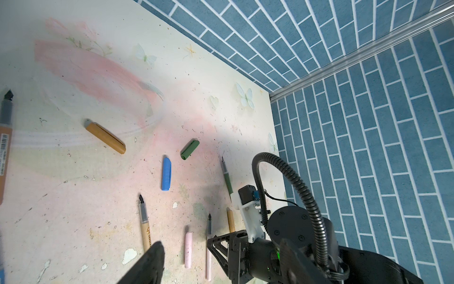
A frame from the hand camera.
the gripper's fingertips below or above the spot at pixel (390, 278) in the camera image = above
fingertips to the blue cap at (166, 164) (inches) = 9.5
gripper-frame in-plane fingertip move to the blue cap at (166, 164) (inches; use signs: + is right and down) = [-4.0, 2.5]
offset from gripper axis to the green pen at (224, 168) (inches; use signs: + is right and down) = [0.6, 5.3]
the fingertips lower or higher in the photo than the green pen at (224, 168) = lower
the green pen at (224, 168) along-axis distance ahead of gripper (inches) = 12.2
